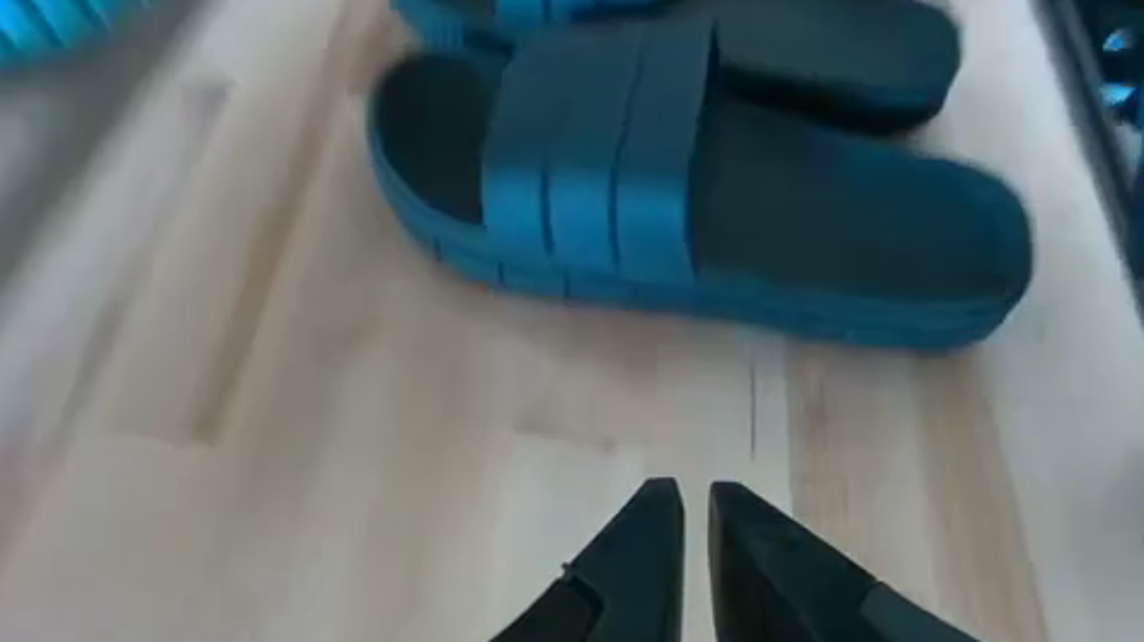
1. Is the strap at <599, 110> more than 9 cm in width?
no
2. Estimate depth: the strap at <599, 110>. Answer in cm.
24.3 cm
